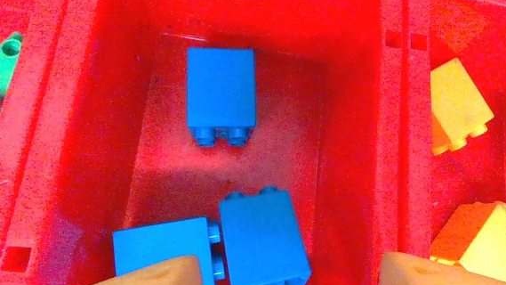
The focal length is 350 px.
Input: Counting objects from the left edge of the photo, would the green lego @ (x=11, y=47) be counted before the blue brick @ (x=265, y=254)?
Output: Yes.
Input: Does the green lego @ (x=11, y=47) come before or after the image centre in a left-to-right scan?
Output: Before.
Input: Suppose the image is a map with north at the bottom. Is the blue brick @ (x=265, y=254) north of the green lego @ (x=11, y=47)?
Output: Yes.
